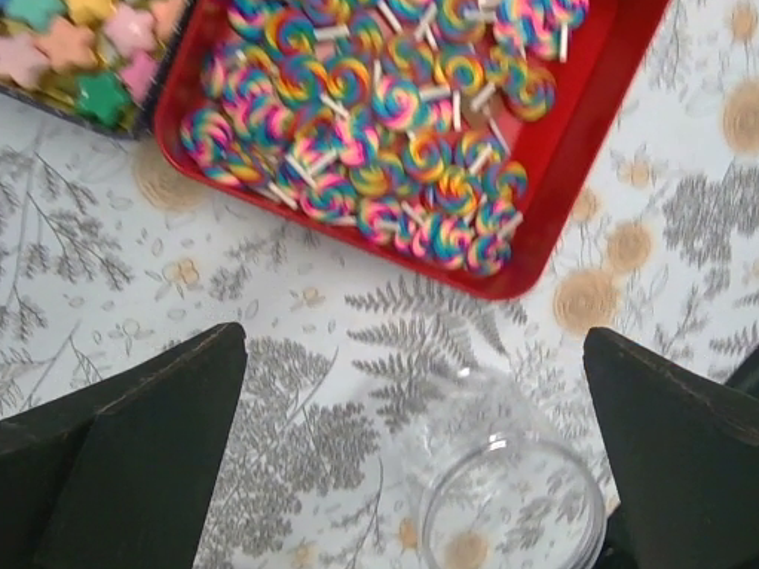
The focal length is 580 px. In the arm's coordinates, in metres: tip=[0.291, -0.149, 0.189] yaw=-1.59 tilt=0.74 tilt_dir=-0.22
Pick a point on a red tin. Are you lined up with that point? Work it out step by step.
Red tin: at (624, 85)
Spot straight below the gripper: (360, 252)
Offset right in the picture ≈ 0.119 m
Offset up in the picture ≈ 0.083 m
Picture right, in the arm's axes = (cos(yaw), sin(yaw)) = (cos(-1.59), sin(-1.59)) = (-0.019, -1.000)
Picture up, in the arm's axes = (-sin(yaw), cos(yaw)) = (1.000, -0.019)
Move = offset right × picture right + offset up × picture up = 0.119 × (-0.019, -1.000) + 0.083 × (1.000, -0.019) = (0.081, -0.121) m
Target = tip + move = (0.291, -0.149) + (0.081, -0.121) = (0.372, -0.270) m
Length of the move = √(0.081² + (-0.121)²) = 0.146 m
Lined up (within 0.02 m)? 0.146 ≥ 0.02, so no
